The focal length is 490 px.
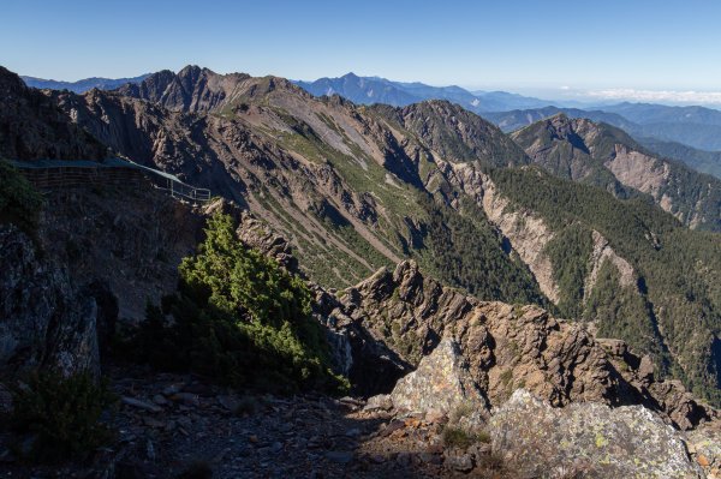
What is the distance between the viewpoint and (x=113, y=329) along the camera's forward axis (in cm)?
2066

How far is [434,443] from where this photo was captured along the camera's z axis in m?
13.7

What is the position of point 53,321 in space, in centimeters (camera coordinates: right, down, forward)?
(-944, 251, 1504)

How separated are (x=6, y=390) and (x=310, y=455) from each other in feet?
26.8

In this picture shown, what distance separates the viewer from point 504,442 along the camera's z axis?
512 inches

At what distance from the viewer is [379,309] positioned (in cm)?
7488

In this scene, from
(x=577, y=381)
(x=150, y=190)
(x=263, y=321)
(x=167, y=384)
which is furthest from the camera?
(x=577, y=381)

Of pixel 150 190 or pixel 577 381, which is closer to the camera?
pixel 150 190

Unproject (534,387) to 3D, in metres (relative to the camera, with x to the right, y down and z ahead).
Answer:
(19.79, 16.85, 55.78)

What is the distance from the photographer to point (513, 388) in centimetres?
5766

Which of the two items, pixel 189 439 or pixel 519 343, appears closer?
pixel 189 439

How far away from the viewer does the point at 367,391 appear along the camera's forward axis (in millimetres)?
38281

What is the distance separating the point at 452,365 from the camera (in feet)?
57.6

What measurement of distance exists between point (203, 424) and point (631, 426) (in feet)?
40.0

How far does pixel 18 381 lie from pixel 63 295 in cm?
327

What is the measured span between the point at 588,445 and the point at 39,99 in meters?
44.0

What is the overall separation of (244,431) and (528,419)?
8.57m

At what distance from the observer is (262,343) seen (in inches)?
897

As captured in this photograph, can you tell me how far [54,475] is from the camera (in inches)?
386

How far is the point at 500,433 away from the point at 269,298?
17.7 m

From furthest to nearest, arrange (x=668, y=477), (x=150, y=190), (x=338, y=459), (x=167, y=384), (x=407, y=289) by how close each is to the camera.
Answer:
(x=407, y=289) → (x=150, y=190) → (x=167, y=384) → (x=338, y=459) → (x=668, y=477)

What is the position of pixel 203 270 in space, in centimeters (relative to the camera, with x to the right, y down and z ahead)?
(-901, 180, 2812)

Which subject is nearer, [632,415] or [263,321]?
[632,415]
